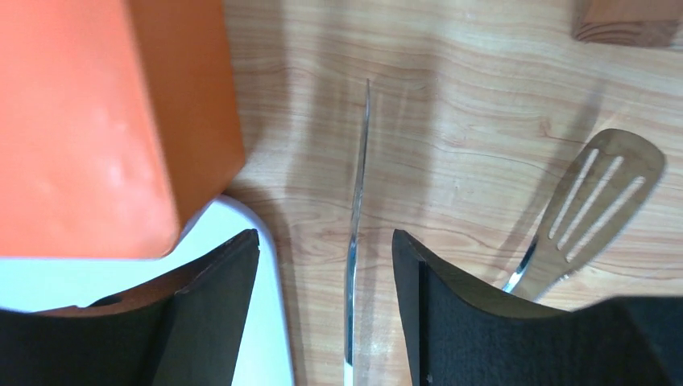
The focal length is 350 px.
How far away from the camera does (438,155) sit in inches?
6.28

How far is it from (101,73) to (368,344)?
0.195 metres

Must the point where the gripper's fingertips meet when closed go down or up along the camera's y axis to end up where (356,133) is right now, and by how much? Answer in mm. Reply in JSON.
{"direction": "up", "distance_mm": 46}

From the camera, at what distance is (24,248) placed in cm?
11.2

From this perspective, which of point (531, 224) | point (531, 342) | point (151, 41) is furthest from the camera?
point (531, 224)

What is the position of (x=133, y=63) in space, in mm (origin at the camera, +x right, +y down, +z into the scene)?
(-50, -31, 84)

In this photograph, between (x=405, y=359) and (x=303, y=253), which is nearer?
(x=303, y=253)

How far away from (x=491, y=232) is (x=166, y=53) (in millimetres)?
160

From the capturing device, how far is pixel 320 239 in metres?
0.183

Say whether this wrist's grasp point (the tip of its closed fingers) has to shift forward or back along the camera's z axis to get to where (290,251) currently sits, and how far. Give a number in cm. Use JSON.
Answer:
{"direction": "forward", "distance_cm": 3.9}

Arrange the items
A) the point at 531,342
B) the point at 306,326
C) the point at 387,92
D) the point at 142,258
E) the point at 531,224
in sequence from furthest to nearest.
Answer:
the point at 306,326 > the point at 531,224 > the point at 387,92 > the point at 142,258 > the point at 531,342

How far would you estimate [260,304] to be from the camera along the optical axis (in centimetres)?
20.2

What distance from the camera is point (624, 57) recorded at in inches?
5.40

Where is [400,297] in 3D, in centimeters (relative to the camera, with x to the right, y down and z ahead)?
(2.3, 3.9, 12.7)

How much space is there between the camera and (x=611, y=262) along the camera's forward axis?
178 millimetres

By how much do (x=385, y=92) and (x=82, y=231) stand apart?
12.2cm

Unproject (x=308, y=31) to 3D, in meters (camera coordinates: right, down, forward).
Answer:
(-0.012, -0.065, 0.140)

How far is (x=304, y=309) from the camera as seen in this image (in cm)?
20.5

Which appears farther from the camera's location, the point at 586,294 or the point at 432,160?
the point at 586,294

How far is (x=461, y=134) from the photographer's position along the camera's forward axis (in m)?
0.155

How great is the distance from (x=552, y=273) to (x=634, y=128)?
0.075m

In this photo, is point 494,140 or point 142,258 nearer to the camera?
point 142,258

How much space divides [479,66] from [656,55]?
2.67 inches

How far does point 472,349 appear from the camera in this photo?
0.200 ft

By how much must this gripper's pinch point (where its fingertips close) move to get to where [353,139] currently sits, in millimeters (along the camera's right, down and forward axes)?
(13, -43, 10)

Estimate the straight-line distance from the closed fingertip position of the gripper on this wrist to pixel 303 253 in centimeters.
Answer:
4.3
